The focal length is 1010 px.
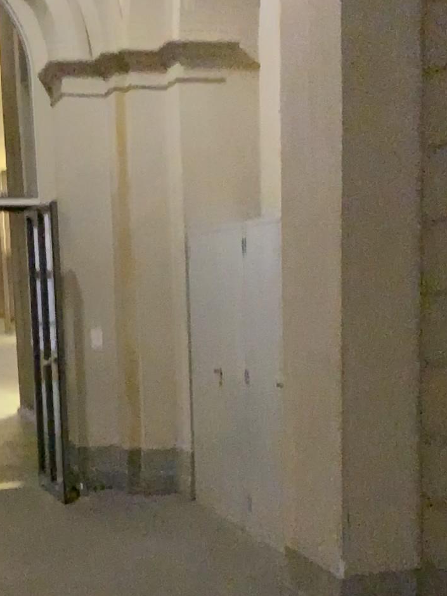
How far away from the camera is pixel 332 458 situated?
4185mm

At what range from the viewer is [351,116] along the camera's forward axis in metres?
4.09

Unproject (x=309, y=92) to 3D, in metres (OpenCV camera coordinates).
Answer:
(0.33, -0.80, 4.11)

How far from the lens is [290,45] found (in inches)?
165

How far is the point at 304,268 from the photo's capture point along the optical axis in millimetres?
4165

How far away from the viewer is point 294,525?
4.42m

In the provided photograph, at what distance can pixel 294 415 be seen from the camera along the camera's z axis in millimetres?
4266

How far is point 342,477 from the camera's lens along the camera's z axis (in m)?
4.19

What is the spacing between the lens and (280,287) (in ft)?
13.9

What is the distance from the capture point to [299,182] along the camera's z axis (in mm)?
4149
